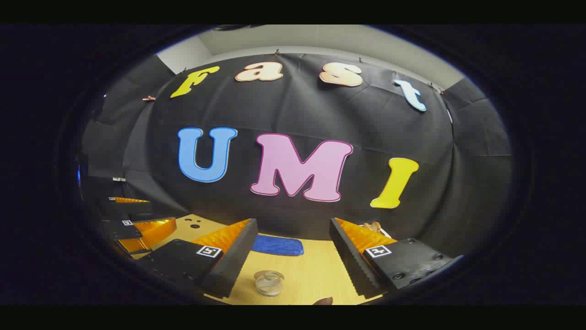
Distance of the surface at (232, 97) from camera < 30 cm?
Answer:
No.
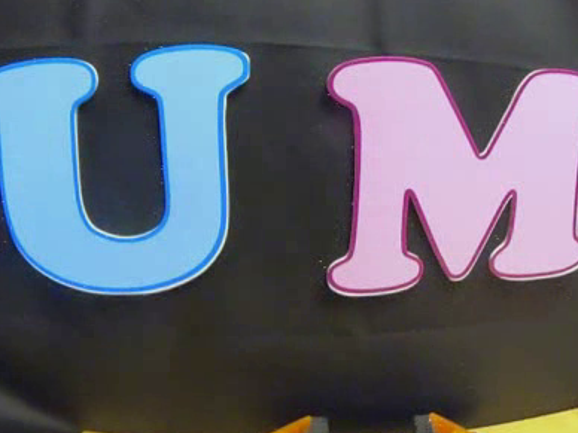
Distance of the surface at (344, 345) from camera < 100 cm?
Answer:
Yes.
